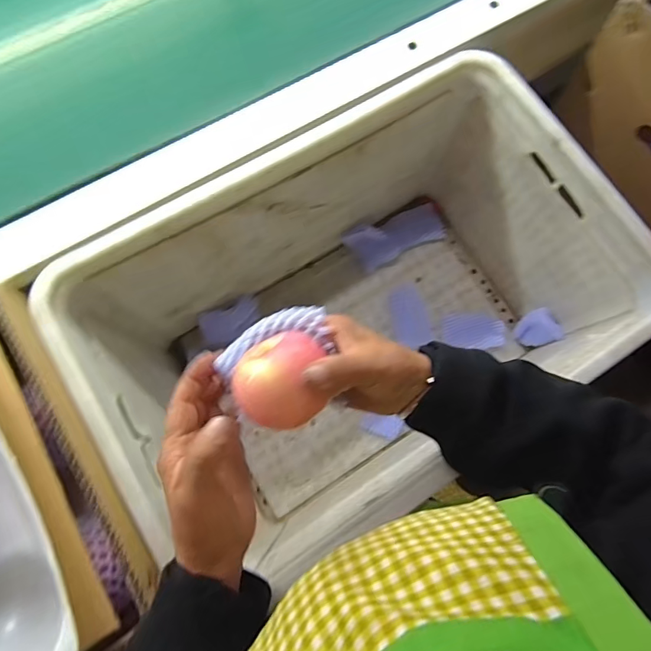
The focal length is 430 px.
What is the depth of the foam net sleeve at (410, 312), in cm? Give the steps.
Opposite edges: (399, 287), (418, 347)
True size ~ 10.0 cm
Size in pixels = sqrt((418 - 399)**2 + (347 - 287)**2) = 63 px
Distance from the camera = focal length * true size / size in pixels = 430 * 10.0 / 63 = 68.3 cm
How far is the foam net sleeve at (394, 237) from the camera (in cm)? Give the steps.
Opposite edges: (352, 254), (440, 213)
True size ~ 15.4 cm
Size in pixels = sqrt((440 - 352)**2 + (254 - 213)**2) = 97 px
Distance from the camera = focal length * true size / size in pixels = 430 * 15.4 / 97 = 68.3 cm
